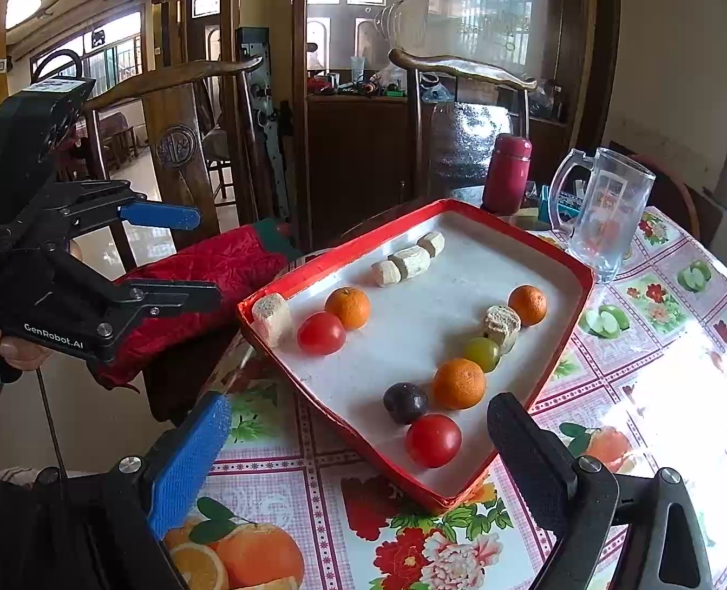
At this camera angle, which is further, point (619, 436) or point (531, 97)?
point (531, 97)

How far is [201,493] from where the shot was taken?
15.7 cm

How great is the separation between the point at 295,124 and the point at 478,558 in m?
1.26

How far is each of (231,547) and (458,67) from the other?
2.937 feet

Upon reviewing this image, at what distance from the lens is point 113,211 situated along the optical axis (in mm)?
173

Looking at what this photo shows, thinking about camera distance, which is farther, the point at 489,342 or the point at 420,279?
the point at 420,279

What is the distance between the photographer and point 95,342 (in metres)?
0.10

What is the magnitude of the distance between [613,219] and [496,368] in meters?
0.24

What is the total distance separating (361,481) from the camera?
0.571 ft

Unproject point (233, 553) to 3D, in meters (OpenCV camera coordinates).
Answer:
(-0.071, 0.142, 0.132)

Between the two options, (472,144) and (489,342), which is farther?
(472,144)

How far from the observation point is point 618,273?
0.35 m

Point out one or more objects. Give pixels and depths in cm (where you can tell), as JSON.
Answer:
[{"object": "red-rimmed tray", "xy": [574, 307]}, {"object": "tomato", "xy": [433, 440], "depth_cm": 16.8}, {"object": "red quilted cloth", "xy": [221, 257], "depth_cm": 66.9}, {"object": "clear glass mug", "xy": [606, 210]}, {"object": "orange", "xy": [458, 383], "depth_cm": 19.7}, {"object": "plum", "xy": [404, 402], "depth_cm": 19.3}]

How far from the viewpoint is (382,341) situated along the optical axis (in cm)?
25.7

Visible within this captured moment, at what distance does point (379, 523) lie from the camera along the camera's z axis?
153 millimetres

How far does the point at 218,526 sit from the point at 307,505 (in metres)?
0.06

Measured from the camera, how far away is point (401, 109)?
1048mm

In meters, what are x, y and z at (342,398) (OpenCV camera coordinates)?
(-0.014, 0.070, 0.216)
